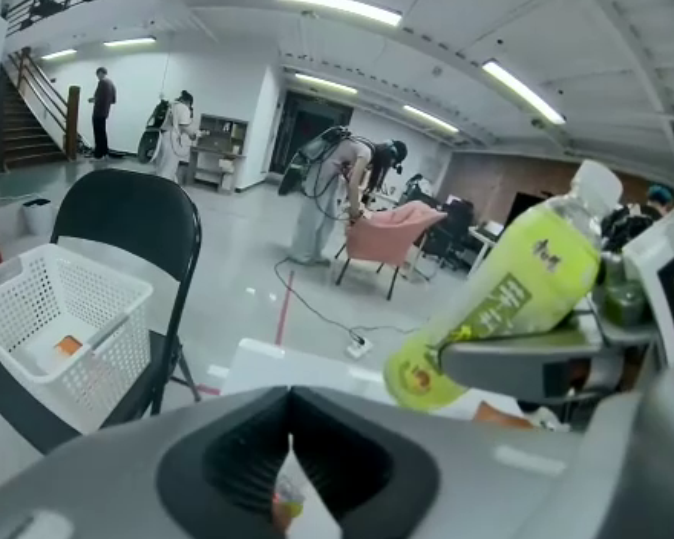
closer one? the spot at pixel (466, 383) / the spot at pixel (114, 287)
the spot at pixel (466, 383)
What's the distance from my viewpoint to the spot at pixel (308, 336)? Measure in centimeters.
approx. 129 cm
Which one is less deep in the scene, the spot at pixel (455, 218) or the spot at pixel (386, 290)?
the spot at pixel (386, 290)
